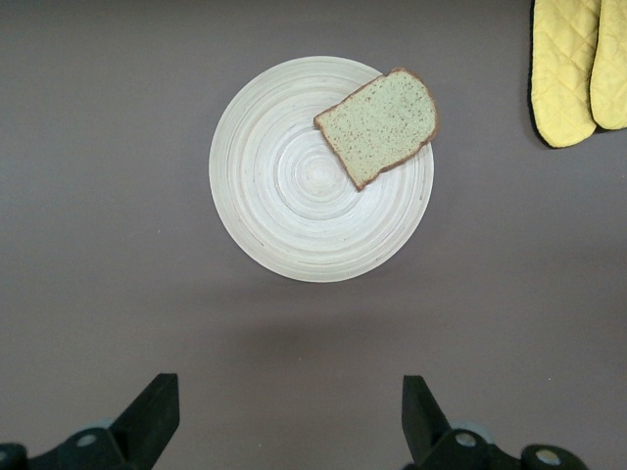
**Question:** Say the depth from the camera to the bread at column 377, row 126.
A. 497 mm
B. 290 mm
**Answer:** A

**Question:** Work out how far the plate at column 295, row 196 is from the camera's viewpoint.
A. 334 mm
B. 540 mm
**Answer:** B

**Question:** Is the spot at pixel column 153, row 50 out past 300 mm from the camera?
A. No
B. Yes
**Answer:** B

